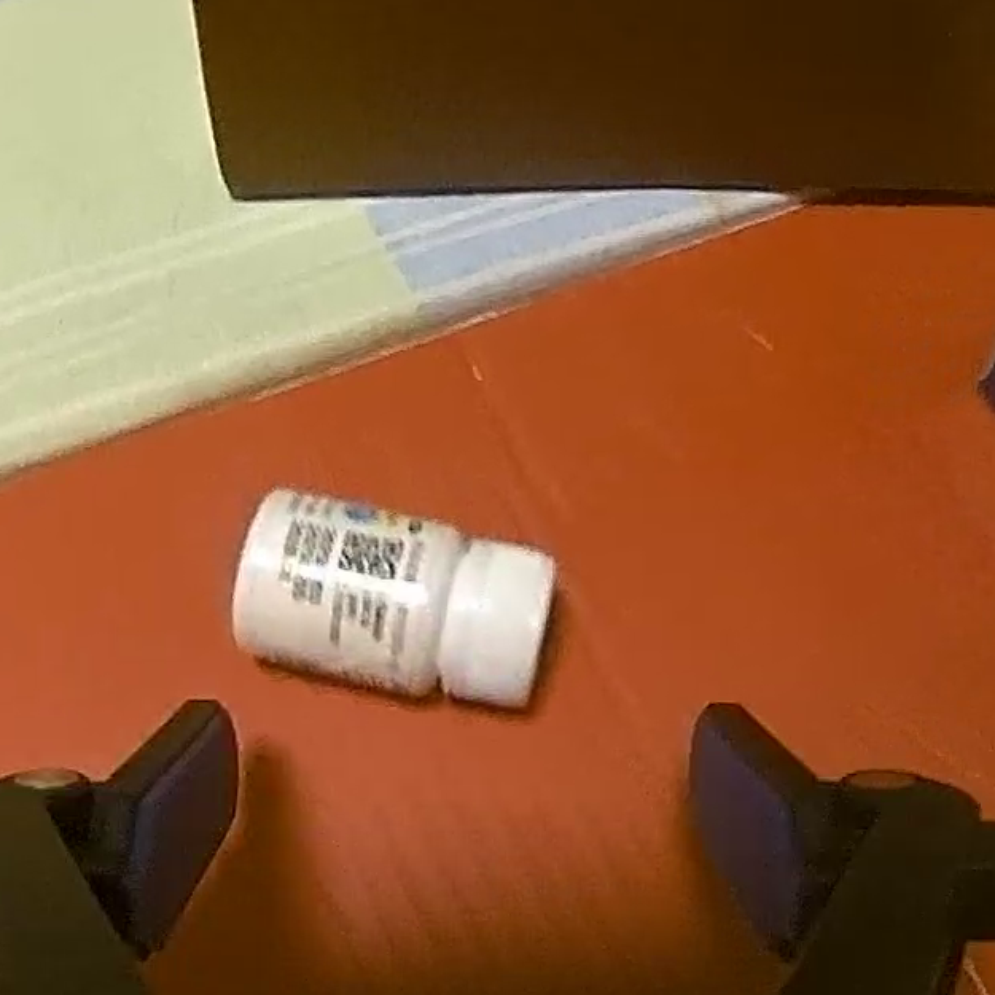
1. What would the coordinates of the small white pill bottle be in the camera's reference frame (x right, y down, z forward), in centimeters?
(-1.6, 2.3, 17.6)
